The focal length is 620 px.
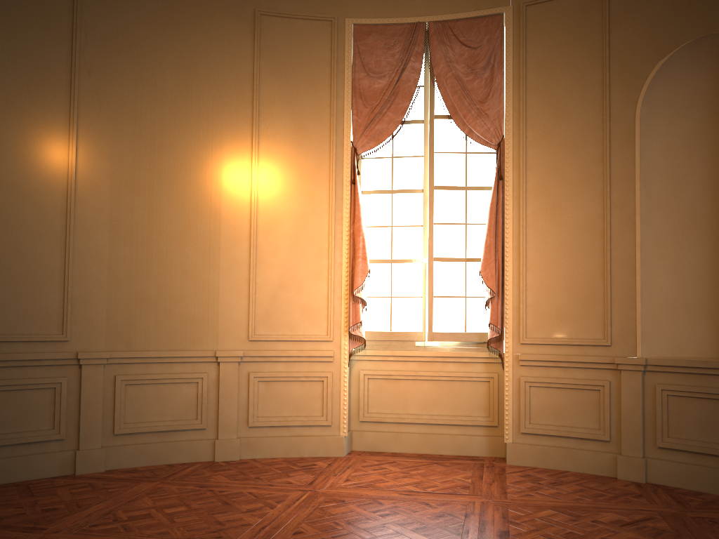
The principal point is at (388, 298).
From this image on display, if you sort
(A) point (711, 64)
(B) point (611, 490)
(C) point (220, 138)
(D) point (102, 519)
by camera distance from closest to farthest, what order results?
(D) point (102, 519)
(B) point (611, 490)
(A) point (711, 64)
(C) point (220, 138)

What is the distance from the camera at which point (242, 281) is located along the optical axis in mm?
5175

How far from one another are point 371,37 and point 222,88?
1345 millimetres

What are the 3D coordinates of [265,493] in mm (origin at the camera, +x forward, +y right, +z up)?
(4062, -799, -1276)

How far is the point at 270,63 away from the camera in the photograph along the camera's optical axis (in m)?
5.31

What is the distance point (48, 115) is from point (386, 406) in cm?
348

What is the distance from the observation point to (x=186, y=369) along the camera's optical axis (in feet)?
16.4

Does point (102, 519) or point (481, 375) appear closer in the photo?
point (102, 519)

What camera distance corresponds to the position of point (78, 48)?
464cm

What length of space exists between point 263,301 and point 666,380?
3.17 m

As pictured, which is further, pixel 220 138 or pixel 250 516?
pixel 220 138

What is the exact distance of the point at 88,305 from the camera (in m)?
4.65

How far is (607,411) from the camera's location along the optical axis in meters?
4.64

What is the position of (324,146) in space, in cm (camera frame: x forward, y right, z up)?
(535, -55, 131)

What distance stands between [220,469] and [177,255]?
1711 mm

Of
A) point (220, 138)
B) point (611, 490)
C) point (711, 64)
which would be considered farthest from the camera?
point (220, 138)

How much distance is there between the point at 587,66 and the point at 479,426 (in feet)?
10.0

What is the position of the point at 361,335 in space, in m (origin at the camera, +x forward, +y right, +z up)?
(5.31, -0.23, -0.31)

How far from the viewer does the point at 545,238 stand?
4.97m

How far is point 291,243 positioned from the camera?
17.3ft

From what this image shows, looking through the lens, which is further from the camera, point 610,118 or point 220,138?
point 220,138

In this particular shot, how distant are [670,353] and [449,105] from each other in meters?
2.69

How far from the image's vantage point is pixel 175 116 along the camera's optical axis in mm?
5029
